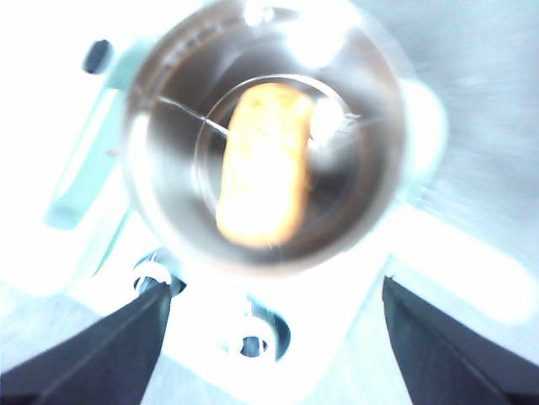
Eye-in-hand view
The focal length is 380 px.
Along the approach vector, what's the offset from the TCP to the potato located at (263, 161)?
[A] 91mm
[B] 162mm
A
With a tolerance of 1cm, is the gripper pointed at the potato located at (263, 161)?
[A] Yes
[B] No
B
